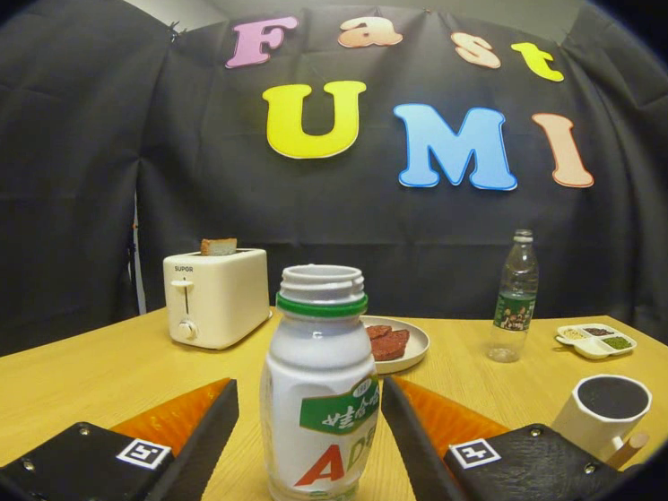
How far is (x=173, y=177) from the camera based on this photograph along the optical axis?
86.5 centimetres

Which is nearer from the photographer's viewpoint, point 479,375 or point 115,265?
point 479,375

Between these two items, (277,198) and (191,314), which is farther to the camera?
(277,198)

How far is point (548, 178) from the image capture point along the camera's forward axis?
2.306ft

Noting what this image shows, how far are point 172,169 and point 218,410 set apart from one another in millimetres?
988

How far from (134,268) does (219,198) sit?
0.460 meters

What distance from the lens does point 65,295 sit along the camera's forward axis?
0.622m

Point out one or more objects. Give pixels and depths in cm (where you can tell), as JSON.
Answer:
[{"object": "bench", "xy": [93, 373], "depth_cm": 27.1}, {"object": "clear water bottle", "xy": [513, 297]}, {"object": "small divided dish", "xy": [595, 341]}, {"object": "cream boxy toaster", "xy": [215, 297], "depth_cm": 43.0}, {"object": "round pale plate", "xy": [410, 348], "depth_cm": 42.1}, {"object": "white cup", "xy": [602, 414]}]

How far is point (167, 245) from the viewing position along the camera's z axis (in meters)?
0.872

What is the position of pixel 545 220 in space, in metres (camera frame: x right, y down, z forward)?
(0.630, -0.112, 0.707)

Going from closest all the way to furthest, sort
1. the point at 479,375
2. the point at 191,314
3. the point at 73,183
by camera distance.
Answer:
the point at 479,375
the point at 191,314
the point at 73,183

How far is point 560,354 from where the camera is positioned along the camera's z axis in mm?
355

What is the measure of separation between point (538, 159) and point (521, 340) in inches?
27.08

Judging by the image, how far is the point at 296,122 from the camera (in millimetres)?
828

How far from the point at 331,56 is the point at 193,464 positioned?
115.1cm

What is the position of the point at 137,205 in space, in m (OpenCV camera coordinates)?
(-0.708, -0.200, 0.889)

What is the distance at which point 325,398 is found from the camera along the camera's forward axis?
0.349ft

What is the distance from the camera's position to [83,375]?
0.846ft
